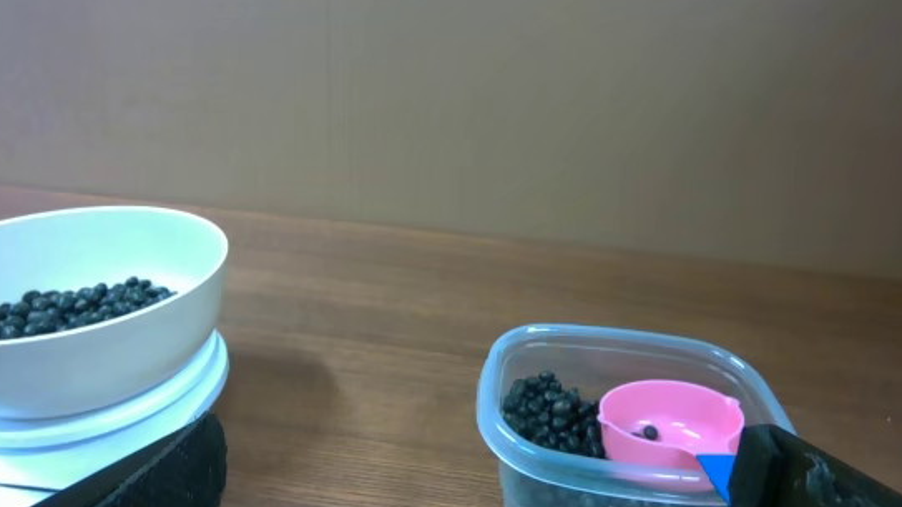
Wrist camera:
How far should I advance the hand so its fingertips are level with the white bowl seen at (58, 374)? The white bowl seen at (58, 374): 134 millimetres.
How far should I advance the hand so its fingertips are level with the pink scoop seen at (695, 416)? The pink scoop seen at (695, 416): 175 millimetres.
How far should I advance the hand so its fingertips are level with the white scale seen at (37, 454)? The white scale seen at (37, 454): 135 millimetres.
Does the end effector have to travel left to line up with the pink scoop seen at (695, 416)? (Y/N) N
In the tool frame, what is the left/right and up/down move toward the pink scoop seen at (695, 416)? To line the gripper up with the pink scoop seen at (695, 416) in its own frame, it should move 120 millimetres right and 147 millimetres down.
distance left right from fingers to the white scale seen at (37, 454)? For the white scale seen at (37, 454): 236 millimetres left.
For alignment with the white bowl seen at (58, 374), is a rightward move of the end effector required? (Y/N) N
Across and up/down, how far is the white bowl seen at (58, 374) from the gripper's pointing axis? To line the gripper up with the white bowl seen at (58, 374) in its own frame, it should move 206 millimetres left and 88 millimetres down.
